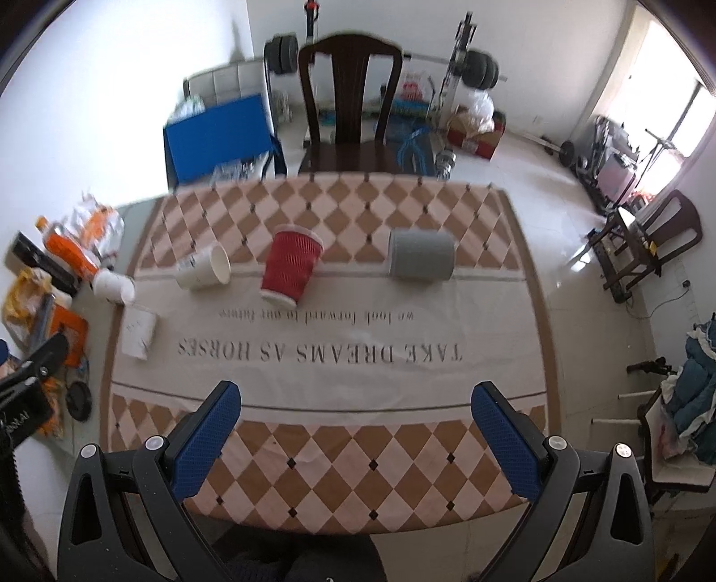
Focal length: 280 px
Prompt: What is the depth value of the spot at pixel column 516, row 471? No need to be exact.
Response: Roughly 7 cm.

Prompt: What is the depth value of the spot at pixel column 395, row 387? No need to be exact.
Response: Roughly 40 cm.

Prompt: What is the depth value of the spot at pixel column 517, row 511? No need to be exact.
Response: Roughly 79 cm.

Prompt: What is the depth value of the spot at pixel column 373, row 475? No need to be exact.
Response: Roughly 35 cm.

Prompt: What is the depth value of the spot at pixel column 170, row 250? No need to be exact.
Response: Roughly 48 cm.

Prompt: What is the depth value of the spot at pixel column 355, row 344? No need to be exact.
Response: Roughly 42 cm.

